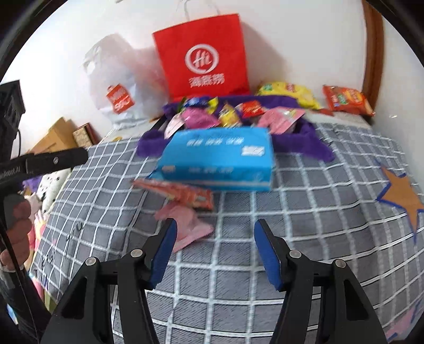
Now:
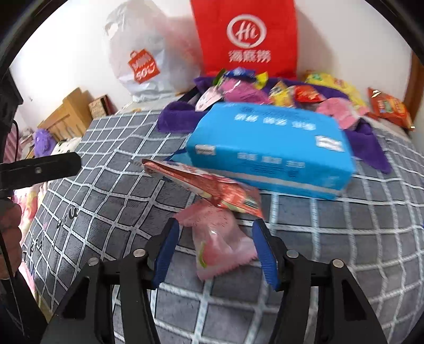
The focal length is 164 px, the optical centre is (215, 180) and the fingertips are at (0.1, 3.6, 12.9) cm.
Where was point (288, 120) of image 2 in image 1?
[223, 139]
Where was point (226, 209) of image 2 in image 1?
[187, 206]
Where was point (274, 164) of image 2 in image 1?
[212, 172]
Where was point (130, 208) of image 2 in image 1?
[124, 215]
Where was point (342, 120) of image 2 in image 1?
[278, 126]
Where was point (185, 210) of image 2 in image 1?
[161, 210]
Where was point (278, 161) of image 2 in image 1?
[214, 169]
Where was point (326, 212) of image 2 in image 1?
[264, 200]
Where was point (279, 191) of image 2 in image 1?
[225, 189]
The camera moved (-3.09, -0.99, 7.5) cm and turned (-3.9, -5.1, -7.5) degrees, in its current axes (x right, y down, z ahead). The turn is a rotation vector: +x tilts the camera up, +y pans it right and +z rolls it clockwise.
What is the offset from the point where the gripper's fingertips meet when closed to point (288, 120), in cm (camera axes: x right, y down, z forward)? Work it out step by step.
Same point in image 1: (223, 139)
Lens distortion: too large to triangulate
Depth by eye ≈ 14.0 cm
Right of the camera ≈ 7.1 cm
Down from the camera ≈ -5.8 cm
From the fingertips = (right, down, depth) − fingertips = (7.1, -5.8, 14.0) − (0.1, 3.6, 12.9) = (7.0, -9.4, 1.1) cm
Would the fingertips close on that exact spot? no
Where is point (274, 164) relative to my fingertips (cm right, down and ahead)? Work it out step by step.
Same point in image 1: (212, 172)
Lens distortion: small
Without the rotation = (212, 172) rotated by (3.9, 5.1, 7.5) degrees = (228, 161)
Parallax in x = 228 − 274 = -46 px
Pixels from centre = 228 − 215 = 13 px
Depth = (focal length × move right − pixels from centre × move ahead) / parallax = (164 × (-3.09) − 13 × 7.5) / (-46) = (-506.76 − 97.5) / (-46) = -604.26 / (-46) = 13.1 cm
Right of the camera ≈ 5.0 cm
Down from the camera ≈ -1.3 cm
From the fingertips = (right, down, depth) − fingertips = (5.0, -1.3, 13.1) − (0.1, 3.6, 12.9) = (4.9, -4.9, 0.2) cm
Would the fingertips close on that exact spot? no
